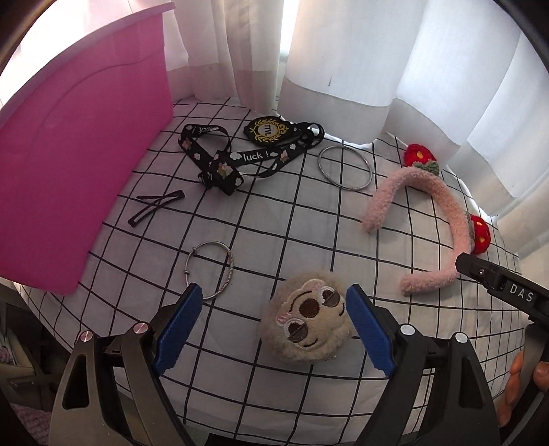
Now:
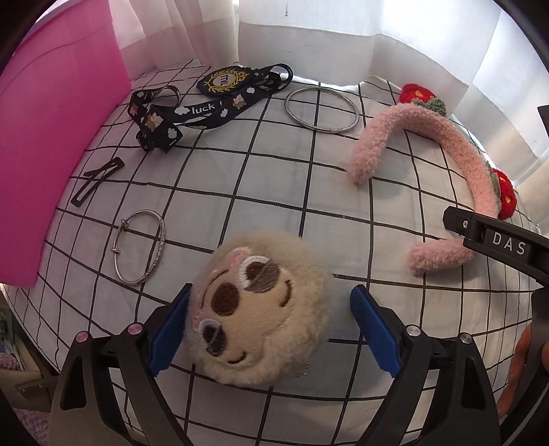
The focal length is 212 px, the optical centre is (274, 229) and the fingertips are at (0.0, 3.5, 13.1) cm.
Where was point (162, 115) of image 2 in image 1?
[231, 165]
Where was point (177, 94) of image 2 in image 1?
[227, 136]
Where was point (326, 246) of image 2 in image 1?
[347, 275]
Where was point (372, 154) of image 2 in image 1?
[382, 213]
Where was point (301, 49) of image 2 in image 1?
[335, 114]
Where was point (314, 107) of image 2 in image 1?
[339, 165]
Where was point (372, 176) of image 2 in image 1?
[380, 227]
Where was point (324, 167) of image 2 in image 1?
[347, 219]
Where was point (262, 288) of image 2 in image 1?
[331, 305]
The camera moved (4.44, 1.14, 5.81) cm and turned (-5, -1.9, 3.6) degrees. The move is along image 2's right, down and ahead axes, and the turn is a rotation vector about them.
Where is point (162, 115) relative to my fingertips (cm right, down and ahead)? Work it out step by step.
Same point in image 1: (231, 165)
Lens distortion: too large to triangulate
Depth ≈ 12.0 cm
Right of the camera ≈ -8.1 cm
Down from the camera ≈ -8.2 cm
Offset = (right, down, depth) − fingertips = (-8.1, -8.2, 12.0) − (0.0, 3.5, 13.1) = (-8.1, -11.7, -1.1) cm
Would the fingertips close on that exact spot? no
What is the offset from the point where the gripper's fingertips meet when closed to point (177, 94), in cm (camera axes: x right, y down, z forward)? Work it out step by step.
Same point in image 1: (227, 136)
Lens distortion: too large to triangulate
Depth ≈ 16.7 cm
Right of the camera ≈ -10.0 cm
Down from the camera ≈ -13.9 cm
Offset = (right, down, depth) − fingertips = (-10.0, -13.9, 16.7) − (0.0, 3.5, 13.1) = (-10.0, -17.4, 3.6) cm
Would the fingertips close on that exact spot? no
